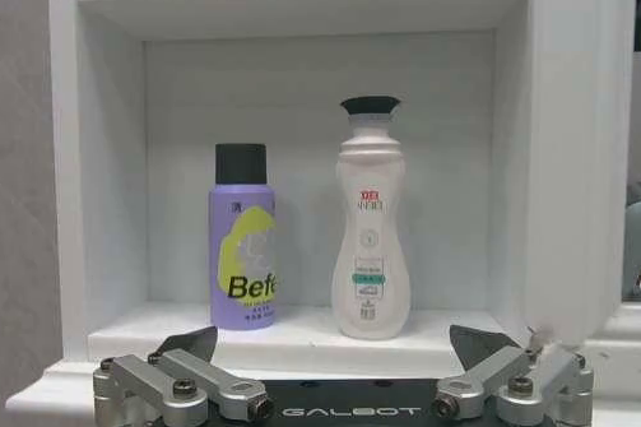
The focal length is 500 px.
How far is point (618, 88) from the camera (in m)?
0.250
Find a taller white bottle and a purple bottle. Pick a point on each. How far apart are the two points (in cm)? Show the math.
Taller white bottle: pixel (371, 233), depth: about 30.1 cm
Purple bottle: pixel (242, 246), depth: about 32.3 cm
Difference in the image plane: about 8.1 cm
Depth difference = 32.3 - 30.1 = 2.2 cm
Distance = sqrt(difference in the image plane^2 + depth difference^2) = sqrt(8.1^2 + 2.2^2) = 8.4 cm
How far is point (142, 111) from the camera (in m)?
0.385
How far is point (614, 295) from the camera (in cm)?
25.7
